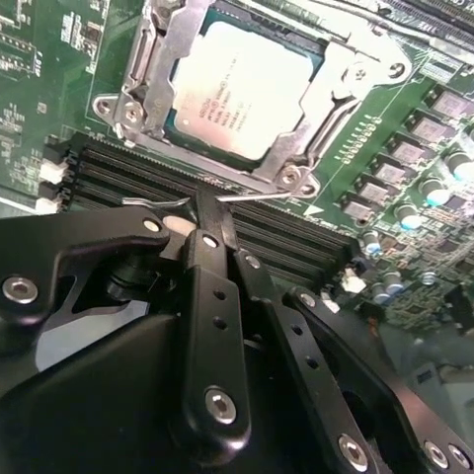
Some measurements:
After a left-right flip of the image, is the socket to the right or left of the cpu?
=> right
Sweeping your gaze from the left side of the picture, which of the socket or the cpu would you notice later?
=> the cpu
